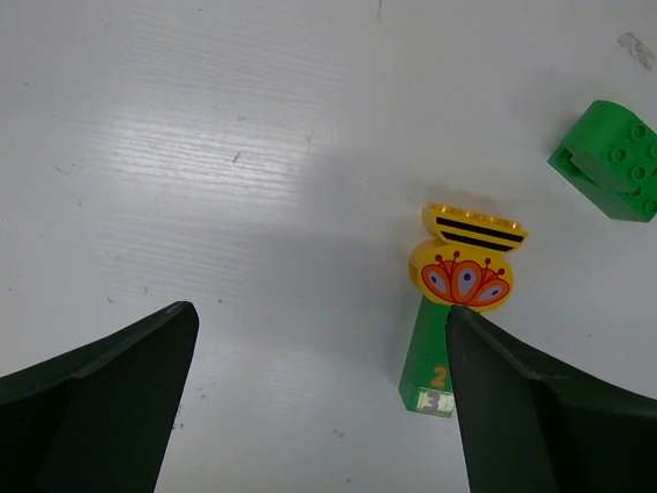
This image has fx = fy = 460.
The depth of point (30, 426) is 7.1 cm.
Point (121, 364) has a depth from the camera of 10.0 cm.
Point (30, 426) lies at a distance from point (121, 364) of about 2.9 cm.
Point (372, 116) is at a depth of 30.6 cm.
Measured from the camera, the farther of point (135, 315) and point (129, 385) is point (135, 315).
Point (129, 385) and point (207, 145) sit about 22.7 cm from each other.
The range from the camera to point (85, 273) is 31.4 cm.
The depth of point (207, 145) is 30.5 cm.
